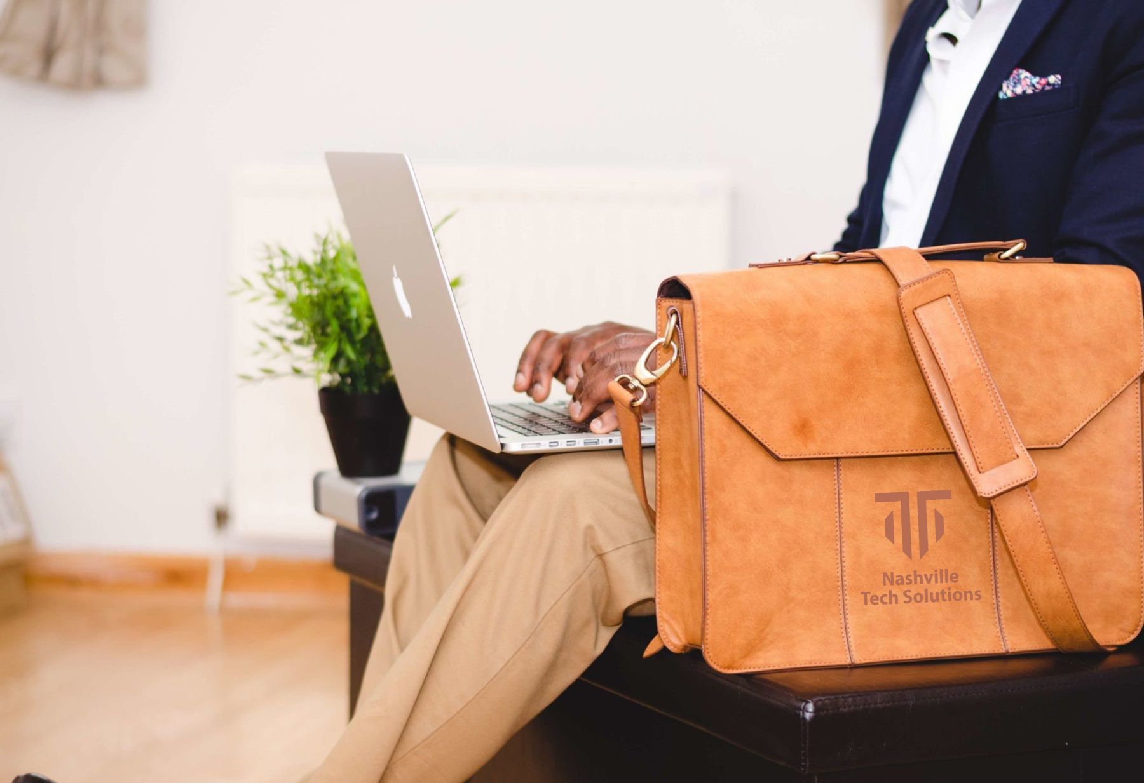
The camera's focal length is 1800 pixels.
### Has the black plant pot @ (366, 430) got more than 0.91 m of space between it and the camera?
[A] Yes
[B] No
A

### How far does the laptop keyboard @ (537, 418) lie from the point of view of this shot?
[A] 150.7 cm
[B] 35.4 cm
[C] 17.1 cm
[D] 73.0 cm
A

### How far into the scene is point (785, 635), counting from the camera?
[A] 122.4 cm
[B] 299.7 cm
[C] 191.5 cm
A

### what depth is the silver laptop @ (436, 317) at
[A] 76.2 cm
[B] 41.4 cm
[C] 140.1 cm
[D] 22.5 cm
C

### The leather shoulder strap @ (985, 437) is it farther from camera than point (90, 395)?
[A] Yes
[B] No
B

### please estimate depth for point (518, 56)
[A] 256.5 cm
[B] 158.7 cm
A

